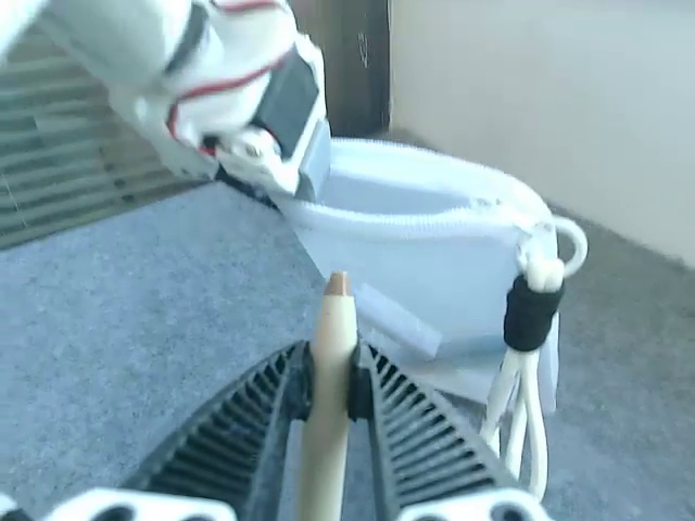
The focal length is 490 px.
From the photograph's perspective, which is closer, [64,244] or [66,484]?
[66,484]

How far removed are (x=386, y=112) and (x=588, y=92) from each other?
36.1 cm

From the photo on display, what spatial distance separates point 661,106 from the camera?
18.01 inches

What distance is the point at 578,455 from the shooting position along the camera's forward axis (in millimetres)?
312

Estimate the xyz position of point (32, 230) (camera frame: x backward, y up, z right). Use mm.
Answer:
(-657, 41, -441)

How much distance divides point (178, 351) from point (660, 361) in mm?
377

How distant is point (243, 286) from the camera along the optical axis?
466mm

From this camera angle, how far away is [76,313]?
1.461 feet

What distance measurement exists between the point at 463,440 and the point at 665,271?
0.46m

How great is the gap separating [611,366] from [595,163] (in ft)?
0.83

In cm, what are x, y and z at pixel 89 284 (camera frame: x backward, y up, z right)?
(-47.9, -2.3, -26.5)

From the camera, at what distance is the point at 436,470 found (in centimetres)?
8.6

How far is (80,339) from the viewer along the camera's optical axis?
0.42 metres

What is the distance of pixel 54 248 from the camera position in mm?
537

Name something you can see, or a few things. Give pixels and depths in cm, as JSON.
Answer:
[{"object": "pencil", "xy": [324, 429], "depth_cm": 12.8}]

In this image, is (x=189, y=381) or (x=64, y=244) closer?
(x=189, y=381)

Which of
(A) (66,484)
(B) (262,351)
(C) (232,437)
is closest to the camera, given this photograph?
(C) (232,437)

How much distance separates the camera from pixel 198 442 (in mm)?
89
